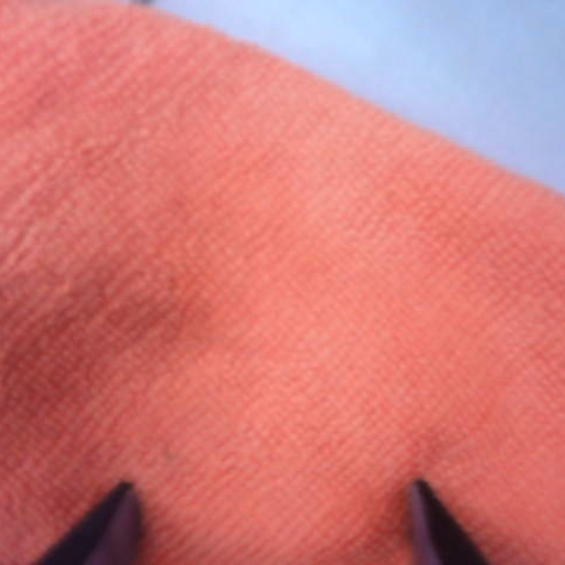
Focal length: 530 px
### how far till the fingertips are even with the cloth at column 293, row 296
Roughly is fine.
1 in forward.

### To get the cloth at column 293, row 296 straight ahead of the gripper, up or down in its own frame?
Up.

